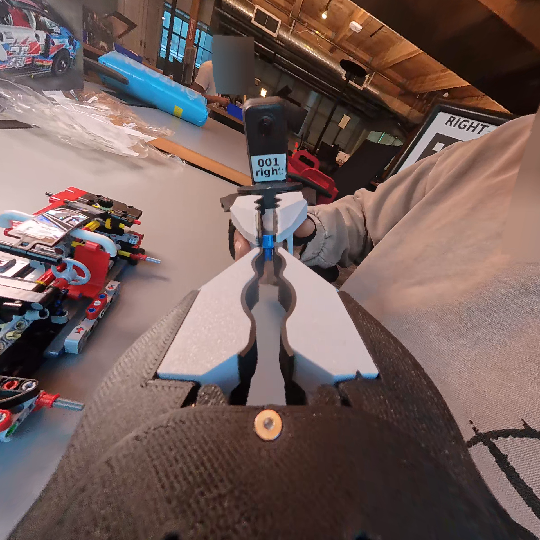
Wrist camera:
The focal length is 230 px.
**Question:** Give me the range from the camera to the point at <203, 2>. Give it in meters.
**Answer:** The point at <203, 2> sits about 4.937m away.

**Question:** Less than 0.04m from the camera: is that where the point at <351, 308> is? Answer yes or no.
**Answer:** no

